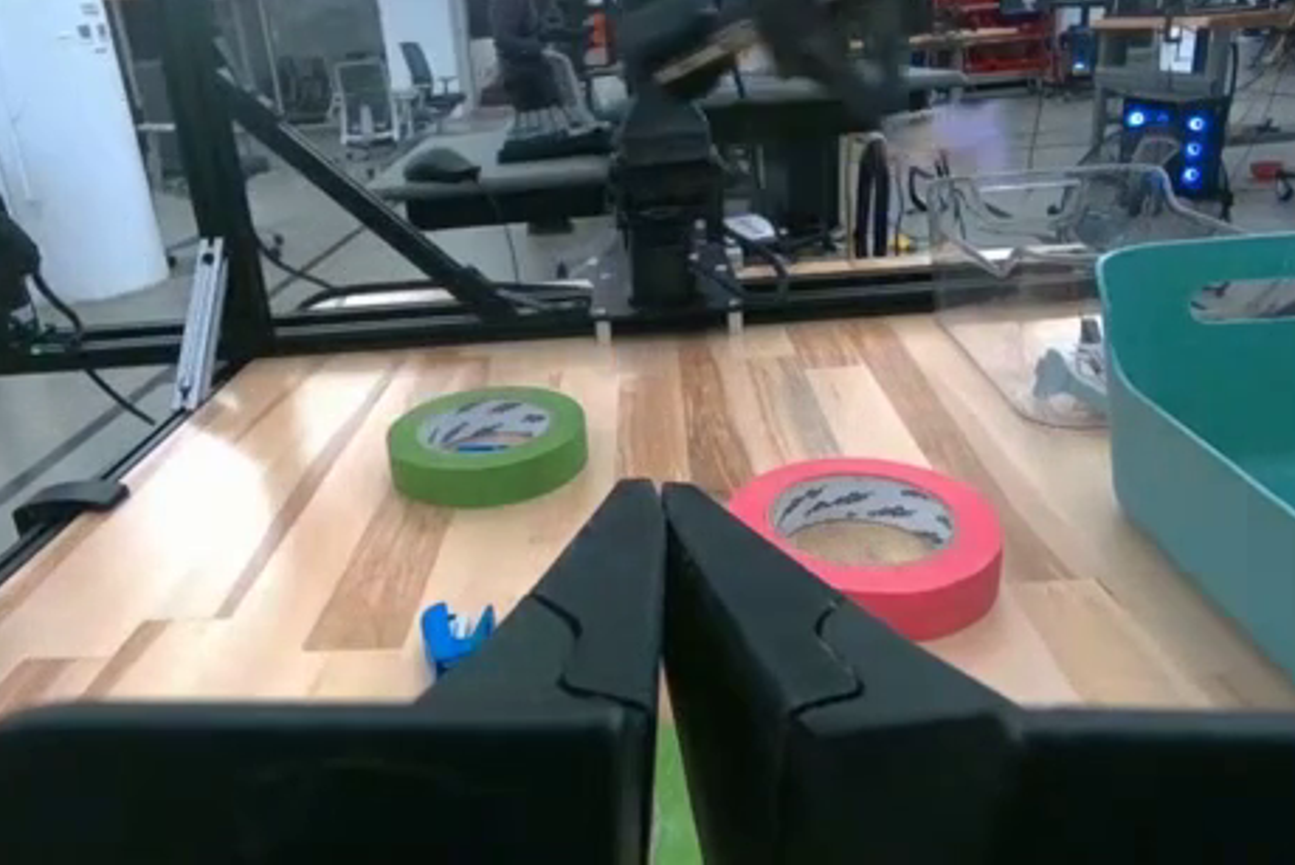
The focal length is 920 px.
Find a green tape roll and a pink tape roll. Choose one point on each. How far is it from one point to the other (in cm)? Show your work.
Green tape roll: at (488, 446), depth: about 52.6 cm
Pink tape roll: at (930, 595), depth: about 36.0 cm
Difference in the image plane: about 19.5 cm
Depth difference = 52.6 - 36.0 = 16.6 cm
Distance = sqrt(difference in the image plane^2 + depth difference^2) = sqrt(19.5^2 + 16.6^2) = 25.6 cm
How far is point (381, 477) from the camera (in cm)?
55.2
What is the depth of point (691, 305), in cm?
74.0
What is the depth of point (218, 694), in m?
0.374
